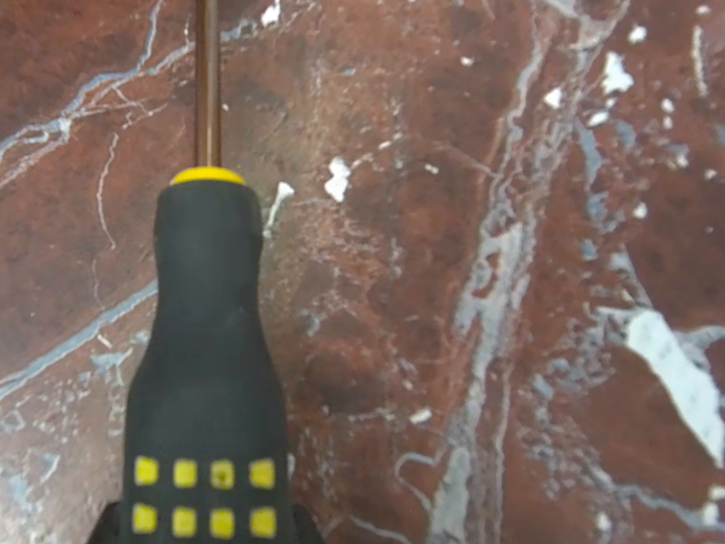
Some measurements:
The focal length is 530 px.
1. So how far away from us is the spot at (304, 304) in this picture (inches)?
Around 4.4 in.
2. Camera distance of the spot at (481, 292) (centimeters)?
Around 12.2 cm.
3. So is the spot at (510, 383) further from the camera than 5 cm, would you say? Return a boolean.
True
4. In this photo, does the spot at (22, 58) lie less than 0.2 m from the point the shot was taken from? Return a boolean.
True
